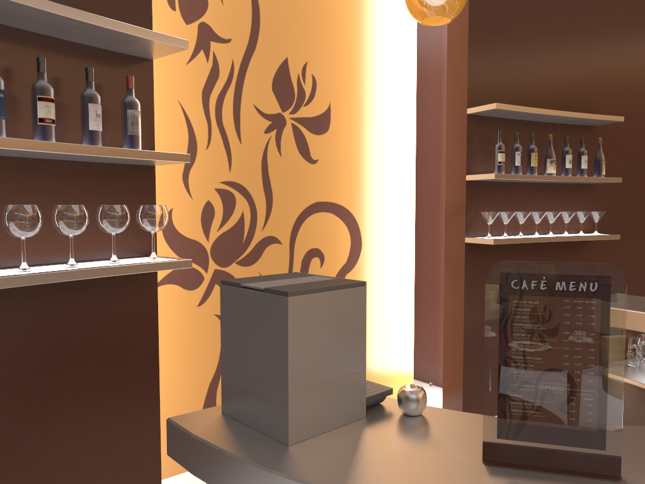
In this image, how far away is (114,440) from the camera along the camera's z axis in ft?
7.55

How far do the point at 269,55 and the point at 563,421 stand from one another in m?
3.10

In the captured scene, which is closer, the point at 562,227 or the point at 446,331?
the point at 446,331

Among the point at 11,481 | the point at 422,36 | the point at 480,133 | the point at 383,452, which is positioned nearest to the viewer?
the point at 383,452

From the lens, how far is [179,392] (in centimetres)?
336

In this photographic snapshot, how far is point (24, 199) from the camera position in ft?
6.50

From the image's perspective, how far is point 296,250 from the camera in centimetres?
386

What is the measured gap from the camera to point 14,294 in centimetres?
196

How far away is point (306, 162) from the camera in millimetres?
3880

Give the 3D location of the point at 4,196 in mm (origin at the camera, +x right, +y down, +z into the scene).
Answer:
(-1097, -155, 1927)

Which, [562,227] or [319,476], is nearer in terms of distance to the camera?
[319,476]

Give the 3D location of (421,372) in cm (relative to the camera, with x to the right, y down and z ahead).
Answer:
(91, 121, 518)

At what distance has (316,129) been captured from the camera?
3.92 metres

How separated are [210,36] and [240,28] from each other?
8.9 inches

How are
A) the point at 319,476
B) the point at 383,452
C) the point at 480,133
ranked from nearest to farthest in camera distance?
the point at 319,476 < the point at 383,452 < the point at 480,133

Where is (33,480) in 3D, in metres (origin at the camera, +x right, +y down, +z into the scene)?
(-1.06, 0.87, 2.04)

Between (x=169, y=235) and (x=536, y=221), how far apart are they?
98.9 inches

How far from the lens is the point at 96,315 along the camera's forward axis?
2220mm

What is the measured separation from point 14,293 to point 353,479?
58.1 inches

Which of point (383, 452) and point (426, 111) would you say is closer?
point (383, 452)

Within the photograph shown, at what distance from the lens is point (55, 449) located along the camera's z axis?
2109mm

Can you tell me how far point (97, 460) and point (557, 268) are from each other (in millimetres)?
1970

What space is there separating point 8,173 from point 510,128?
10.6 feet
